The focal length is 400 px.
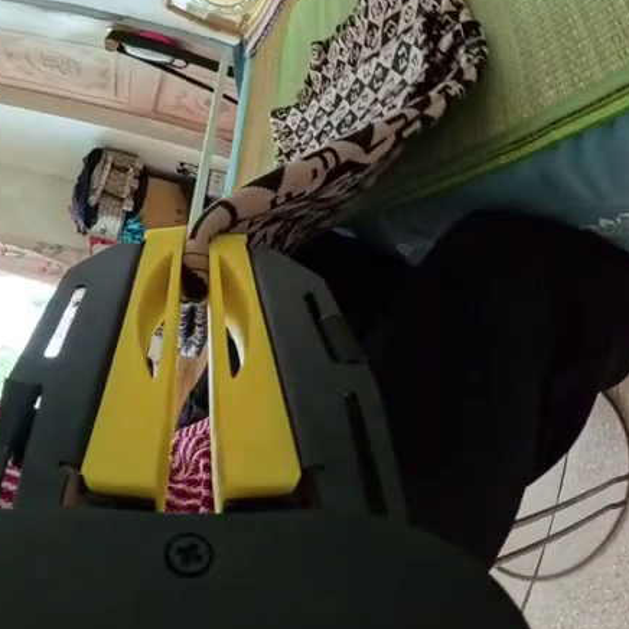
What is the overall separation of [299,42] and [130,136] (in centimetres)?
178.7

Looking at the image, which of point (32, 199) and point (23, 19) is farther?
point (32, 199)

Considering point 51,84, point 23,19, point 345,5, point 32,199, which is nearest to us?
point 345,5

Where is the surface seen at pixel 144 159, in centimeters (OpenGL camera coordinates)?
(-119.0, 110.7, -255.2)

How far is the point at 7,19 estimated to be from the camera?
1.113 m

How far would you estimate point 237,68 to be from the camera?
1404 mm

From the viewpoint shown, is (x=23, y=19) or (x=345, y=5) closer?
(x=345, y=5)

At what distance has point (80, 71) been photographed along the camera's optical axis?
162.3 centimetres

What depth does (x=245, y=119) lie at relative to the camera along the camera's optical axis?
130.5cm

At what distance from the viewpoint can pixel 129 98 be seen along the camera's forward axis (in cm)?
194.8

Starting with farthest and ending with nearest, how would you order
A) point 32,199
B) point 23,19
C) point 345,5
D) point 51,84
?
point 32,199 → point 51,84 → point 23,19 → point 345,5

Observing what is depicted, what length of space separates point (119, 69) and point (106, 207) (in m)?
0.989

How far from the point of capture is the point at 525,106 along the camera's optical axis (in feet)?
1.162

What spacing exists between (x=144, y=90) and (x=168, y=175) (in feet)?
3.154

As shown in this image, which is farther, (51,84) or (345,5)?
(51,84)

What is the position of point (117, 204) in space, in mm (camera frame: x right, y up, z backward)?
(-1297, 721, -2376)

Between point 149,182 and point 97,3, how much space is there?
1521mm

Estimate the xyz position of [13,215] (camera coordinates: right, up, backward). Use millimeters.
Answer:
(-2463, 761, -2609)

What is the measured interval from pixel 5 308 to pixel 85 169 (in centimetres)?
157.5

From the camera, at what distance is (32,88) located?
175.1 centimetres

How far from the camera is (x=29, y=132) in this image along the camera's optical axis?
2.101 metres

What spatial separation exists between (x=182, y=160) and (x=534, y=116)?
8.691 ft

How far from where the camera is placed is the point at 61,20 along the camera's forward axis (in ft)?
3.915
